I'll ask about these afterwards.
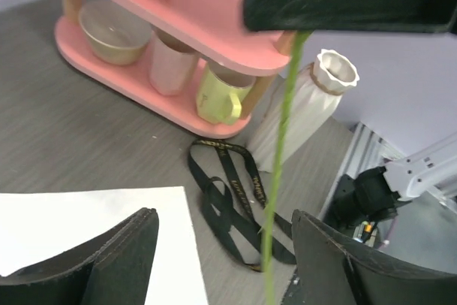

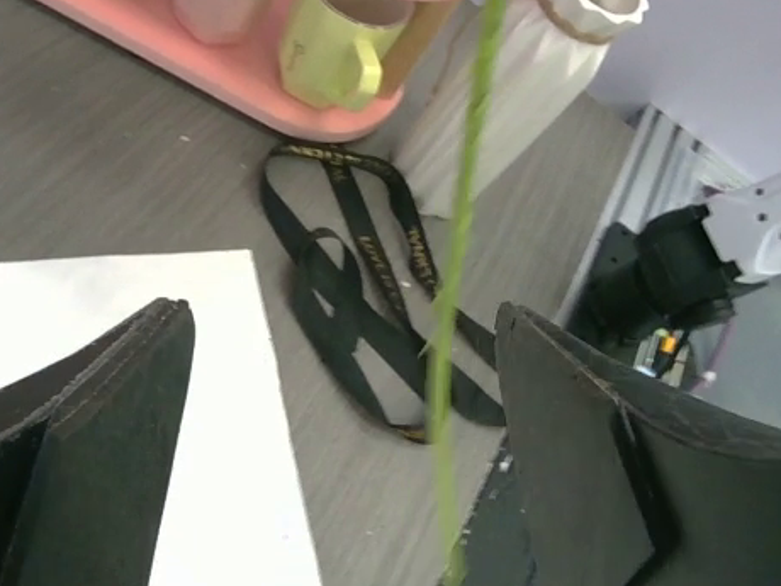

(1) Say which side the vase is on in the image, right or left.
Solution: Right.
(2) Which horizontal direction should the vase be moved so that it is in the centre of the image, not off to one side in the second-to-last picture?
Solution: Left.
